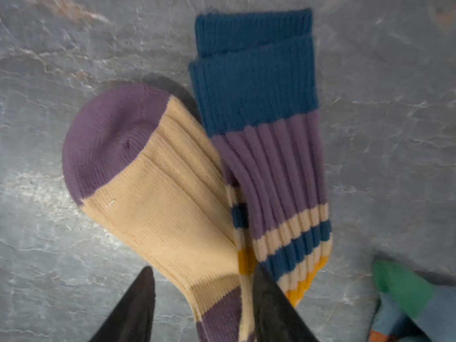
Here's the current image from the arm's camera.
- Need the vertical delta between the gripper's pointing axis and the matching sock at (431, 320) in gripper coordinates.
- Down: 6.9 centimeters.
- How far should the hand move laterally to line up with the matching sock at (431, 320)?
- Right: 15.0 centimeters.
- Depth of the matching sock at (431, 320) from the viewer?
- 14.7 centimeters.
